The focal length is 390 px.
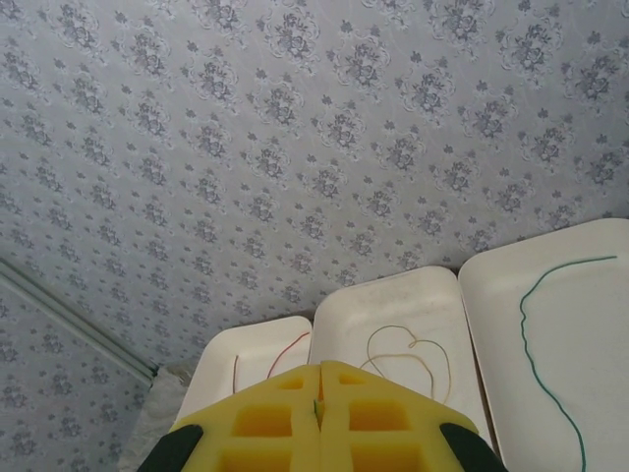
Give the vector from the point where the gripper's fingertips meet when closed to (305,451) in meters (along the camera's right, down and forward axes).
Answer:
(-0.003, -0.003, -0.036)

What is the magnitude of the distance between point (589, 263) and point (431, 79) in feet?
1.25

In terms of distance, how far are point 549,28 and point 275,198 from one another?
39.8 cm

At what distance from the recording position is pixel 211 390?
0.75m

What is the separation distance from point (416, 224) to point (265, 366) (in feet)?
1.35

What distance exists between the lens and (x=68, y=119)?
0.54 meters

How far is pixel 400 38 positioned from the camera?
16.89 inches

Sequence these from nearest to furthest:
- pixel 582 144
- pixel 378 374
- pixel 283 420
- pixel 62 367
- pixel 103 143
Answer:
1. pixel 283 420
2. pixel 582 144
3. pixel 103 143
4. pixel 378 374
5. pixel 62 367

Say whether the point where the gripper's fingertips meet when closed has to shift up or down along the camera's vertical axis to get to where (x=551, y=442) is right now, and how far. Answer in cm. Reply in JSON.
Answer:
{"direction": "down", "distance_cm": 20.8}

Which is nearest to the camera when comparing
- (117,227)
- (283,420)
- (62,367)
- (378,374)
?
(283,420)

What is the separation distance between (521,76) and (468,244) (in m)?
0.26

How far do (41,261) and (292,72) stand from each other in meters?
0.64

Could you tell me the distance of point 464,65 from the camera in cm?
43.9

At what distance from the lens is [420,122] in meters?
0.49

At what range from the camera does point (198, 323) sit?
83.2 centimetres

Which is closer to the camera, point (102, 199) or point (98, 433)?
point (102, 199)

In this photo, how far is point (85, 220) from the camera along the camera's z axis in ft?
2.19

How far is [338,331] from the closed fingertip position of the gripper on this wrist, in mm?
642

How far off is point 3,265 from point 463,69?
2.877ft

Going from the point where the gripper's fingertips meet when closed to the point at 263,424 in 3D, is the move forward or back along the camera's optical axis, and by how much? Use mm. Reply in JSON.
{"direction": "back", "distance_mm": 20}

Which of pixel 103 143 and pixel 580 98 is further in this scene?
pixel 103 143

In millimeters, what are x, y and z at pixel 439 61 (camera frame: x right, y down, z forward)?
(143, -202, 440)

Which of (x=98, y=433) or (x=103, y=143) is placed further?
(x=98, y=433)

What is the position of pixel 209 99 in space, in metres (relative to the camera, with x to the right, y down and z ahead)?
(-0.139, -0.179, 0.500)

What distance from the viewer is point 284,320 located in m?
0.72

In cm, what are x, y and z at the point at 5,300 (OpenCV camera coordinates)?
(-61.0, 12.6, 74.6)

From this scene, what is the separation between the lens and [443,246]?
24.35 inches
